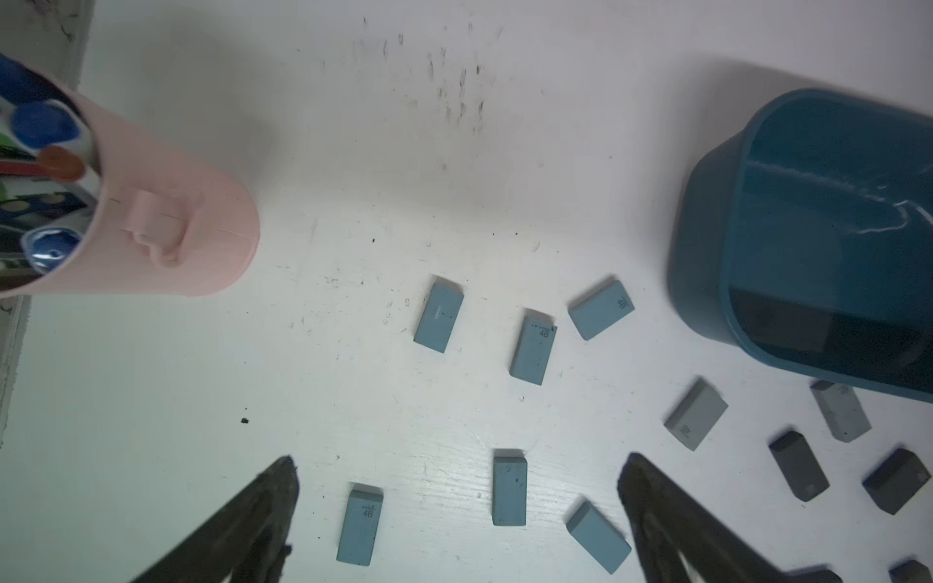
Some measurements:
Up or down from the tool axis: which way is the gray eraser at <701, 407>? down
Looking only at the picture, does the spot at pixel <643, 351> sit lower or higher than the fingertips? higher
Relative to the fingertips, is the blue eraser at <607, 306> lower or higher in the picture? higher
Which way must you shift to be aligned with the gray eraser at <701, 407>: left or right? right
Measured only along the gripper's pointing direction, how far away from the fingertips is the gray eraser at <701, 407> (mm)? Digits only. 124
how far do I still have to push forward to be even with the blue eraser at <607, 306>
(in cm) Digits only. 15.5
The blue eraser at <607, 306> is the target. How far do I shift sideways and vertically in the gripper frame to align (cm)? right 11.2, then down 3.8
